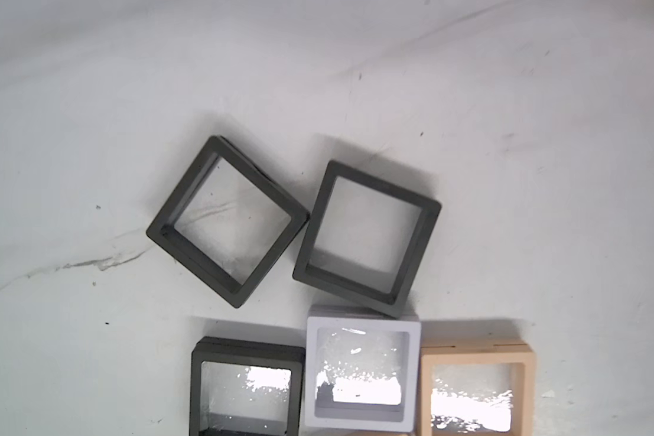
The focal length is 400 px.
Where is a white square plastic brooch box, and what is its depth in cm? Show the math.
Pixel: (363, 348)
Endpoints: (357, 429), (365, 310)
Size in pixels = sqrt((365 - 357)**2 + (429 - 310)**2) = 119 px
True size ~ 7.3 cm
Depth = focal length * true size / size in pixels = 400 * 7.3 / 119 = 24.5 cm
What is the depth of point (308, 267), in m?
0.243
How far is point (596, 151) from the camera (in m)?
0.235
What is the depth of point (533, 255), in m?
0.247
